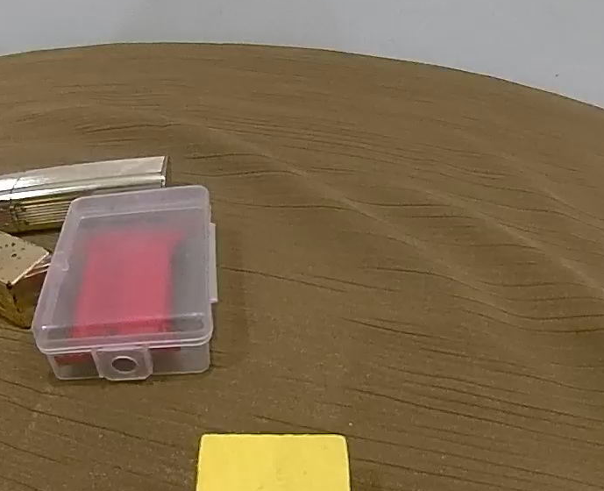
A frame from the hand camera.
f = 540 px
The actual distance between the spot at pixel (64, 249) and the spot at pixel (365, 249) is close to 11 cm.
Along the camera's viewing axis, the spot at pixel (192, 213) is 18 cm out.
The spot at pixel (365, 249) is at a depth of 20 cm.
The spot at pixel (64, 249) sits 16 cm from the camera.
The depth at the spot at pixel (433, 109) is 33 cm.
The extra depth of the spot at pixel (415, 230) over the spot at pixel (493, 328) is 4 cm.
In camera coordinates, the spot at pixel (301, 42) has a depth of 40 cm.
